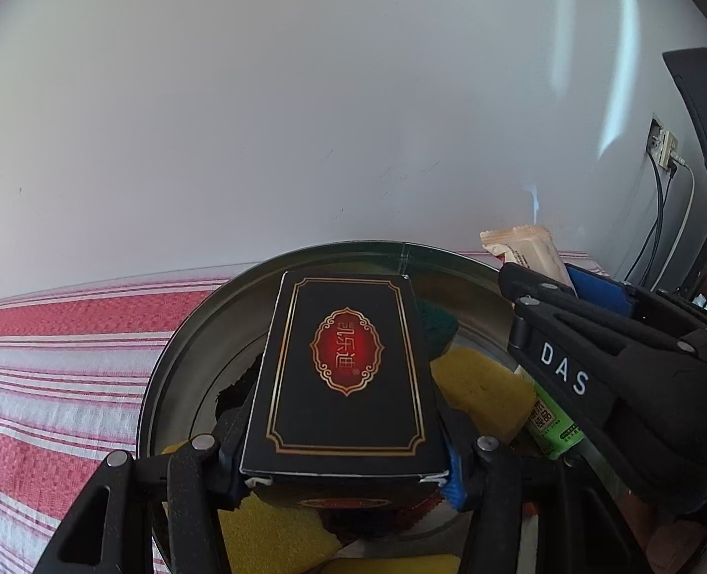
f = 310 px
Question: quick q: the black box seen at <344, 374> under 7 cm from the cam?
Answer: No

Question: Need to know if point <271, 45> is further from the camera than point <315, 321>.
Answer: Yes

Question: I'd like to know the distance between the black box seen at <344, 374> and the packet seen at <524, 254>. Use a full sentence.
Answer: The Euclidean distance from the black box seen at <344, 374> to the packet seen at <524, 254> measures 12.0 cm.

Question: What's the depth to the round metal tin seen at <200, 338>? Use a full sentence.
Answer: The z-distance from the camera to the round metal tin seen at <200, 338> is 16.0 cm.

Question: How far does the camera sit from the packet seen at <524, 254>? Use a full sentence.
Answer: The scene depth at the packet seen at <524, 254> is 14.9 cm.

